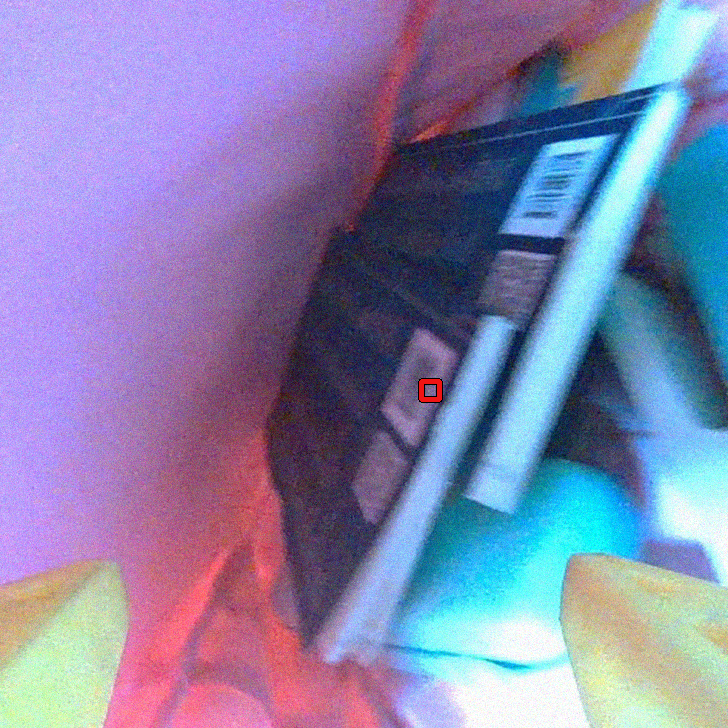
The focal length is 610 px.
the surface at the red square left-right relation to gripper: right
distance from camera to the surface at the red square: 200 mm
